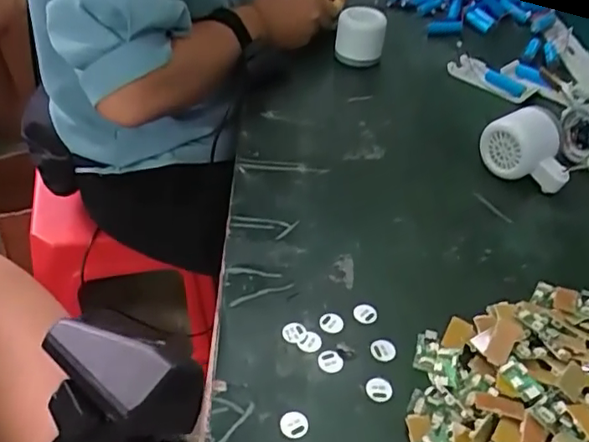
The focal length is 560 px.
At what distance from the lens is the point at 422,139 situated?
2.225 feet

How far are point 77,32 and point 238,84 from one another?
0.242 metres

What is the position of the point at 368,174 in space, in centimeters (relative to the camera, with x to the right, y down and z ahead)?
(7.6, -4.8, 58.3)

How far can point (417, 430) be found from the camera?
347mm

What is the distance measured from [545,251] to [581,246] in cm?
3.4

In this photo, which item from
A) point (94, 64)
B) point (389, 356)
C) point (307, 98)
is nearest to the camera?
point (389, 356)

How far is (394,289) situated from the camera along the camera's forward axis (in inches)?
17.55

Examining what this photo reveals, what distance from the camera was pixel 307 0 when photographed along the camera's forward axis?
850 millimetres

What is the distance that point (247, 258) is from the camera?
1.489 ft

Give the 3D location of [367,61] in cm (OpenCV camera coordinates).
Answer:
(10.4, -22.7, 80.9)

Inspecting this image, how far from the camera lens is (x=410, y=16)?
3.418ft

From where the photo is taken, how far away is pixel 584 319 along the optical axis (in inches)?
16.94

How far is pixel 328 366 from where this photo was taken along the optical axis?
1.258ft

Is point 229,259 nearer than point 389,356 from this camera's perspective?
No

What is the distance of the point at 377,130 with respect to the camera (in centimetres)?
66.5

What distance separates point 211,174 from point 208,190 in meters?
0.039

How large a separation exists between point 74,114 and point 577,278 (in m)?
0.569

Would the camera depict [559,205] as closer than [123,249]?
Yes

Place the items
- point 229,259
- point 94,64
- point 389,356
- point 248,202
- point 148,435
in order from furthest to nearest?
point 94,64 → point 248,202 → point 229,259 → point 389,356 → point 148,435

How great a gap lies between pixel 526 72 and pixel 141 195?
0.585 m

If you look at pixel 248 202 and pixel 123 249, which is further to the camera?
pixel 123 249

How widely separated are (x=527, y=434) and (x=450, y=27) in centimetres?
76.3

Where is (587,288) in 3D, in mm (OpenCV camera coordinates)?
(241, 56, 464)
